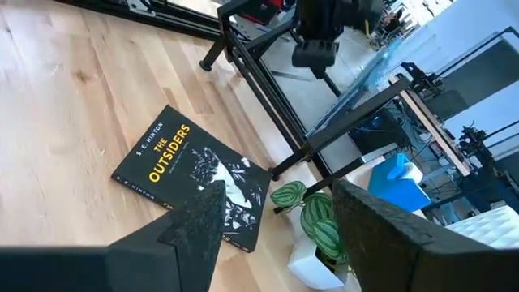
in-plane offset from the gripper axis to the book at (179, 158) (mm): 122 left, 93 down
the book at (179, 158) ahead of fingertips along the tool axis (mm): 242
